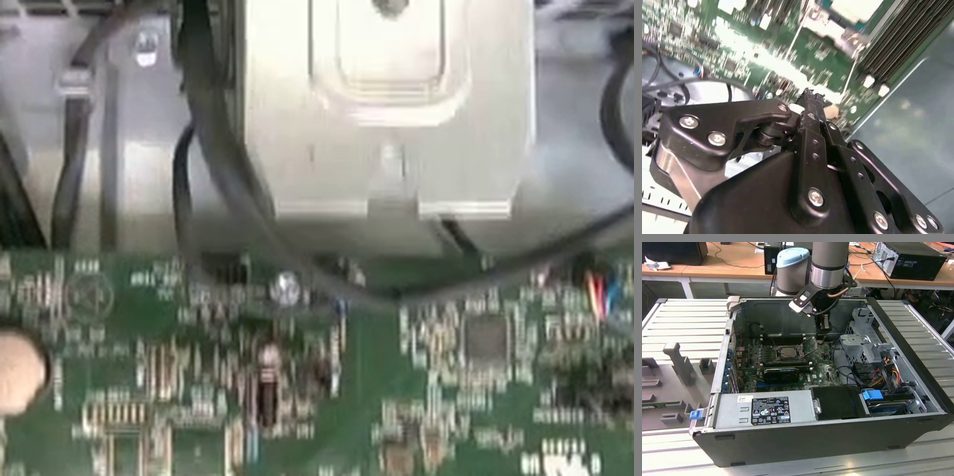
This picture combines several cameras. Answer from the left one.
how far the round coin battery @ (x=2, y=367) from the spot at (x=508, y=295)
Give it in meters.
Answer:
0.130 m
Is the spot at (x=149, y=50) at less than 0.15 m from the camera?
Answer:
no
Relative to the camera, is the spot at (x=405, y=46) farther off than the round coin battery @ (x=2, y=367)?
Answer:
no
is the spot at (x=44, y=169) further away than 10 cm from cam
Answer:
yes
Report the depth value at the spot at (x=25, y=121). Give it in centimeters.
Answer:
23.2 cm
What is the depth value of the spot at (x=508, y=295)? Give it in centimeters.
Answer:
23.6 cm
